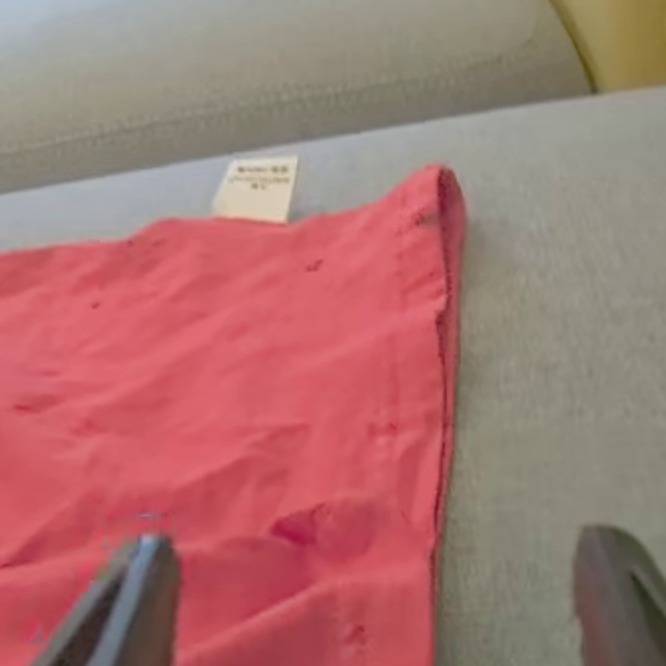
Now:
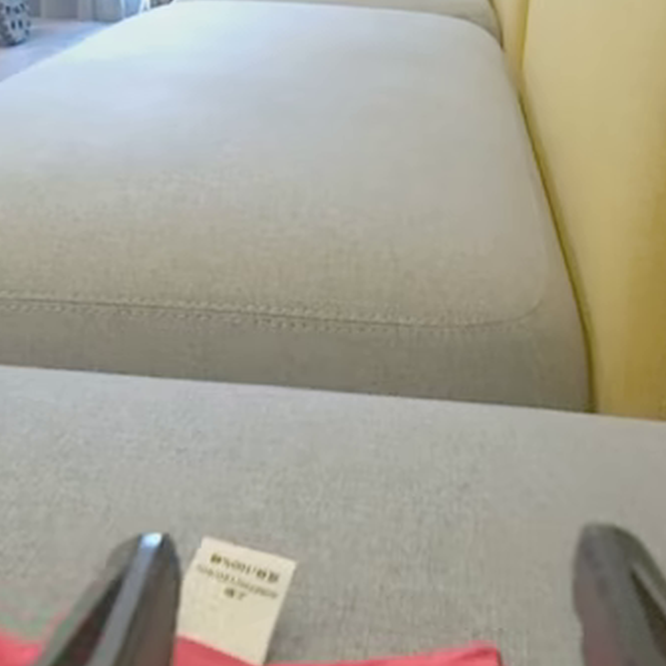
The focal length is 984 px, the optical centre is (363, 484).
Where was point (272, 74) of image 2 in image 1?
out of view
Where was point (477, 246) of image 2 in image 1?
out of view
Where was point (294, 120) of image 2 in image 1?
out of view
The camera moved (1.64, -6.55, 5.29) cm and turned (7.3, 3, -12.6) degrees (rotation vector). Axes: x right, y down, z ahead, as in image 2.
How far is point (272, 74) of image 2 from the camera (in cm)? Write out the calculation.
In image 1: out of view, so can't triangulate
Depth ≈ 96.6 cm
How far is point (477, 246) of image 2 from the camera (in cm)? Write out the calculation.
In image 1: out of view, so can't triangulate
Depth ≈ 62.8 cm
